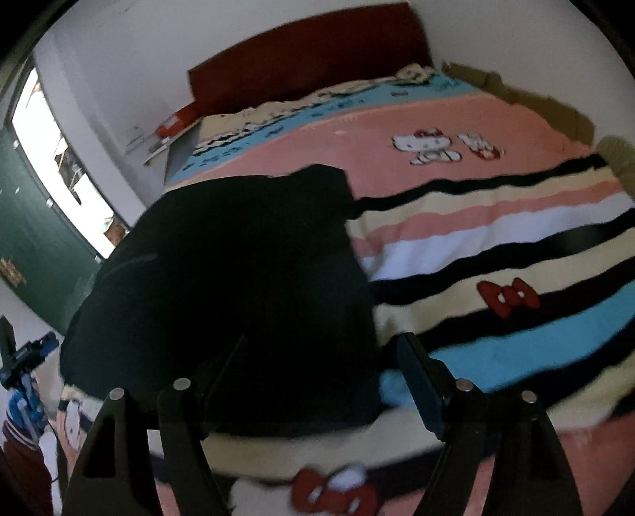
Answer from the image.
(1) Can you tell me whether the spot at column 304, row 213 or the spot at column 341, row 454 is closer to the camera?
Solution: Should be the spot at column 341, row 454.
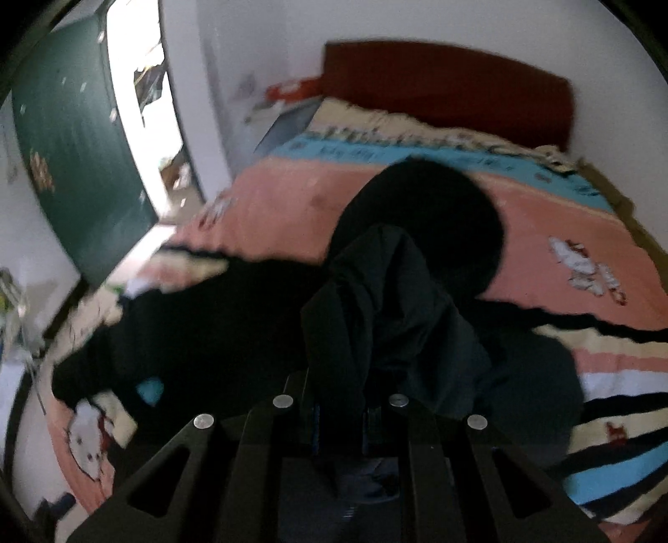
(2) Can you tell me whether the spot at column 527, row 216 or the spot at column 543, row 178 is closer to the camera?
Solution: Should be the spot at column 527, row 216.
